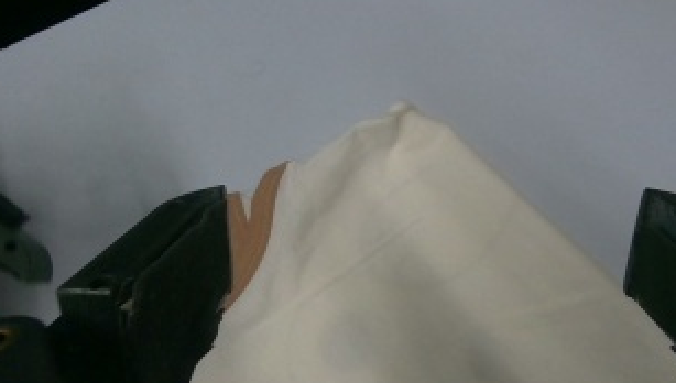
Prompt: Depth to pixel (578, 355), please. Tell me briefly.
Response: Roughly 16.3 cm.

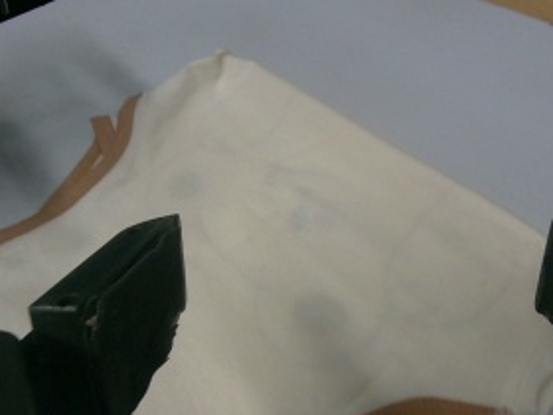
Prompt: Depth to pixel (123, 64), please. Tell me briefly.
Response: Roughly 35.5 cm.

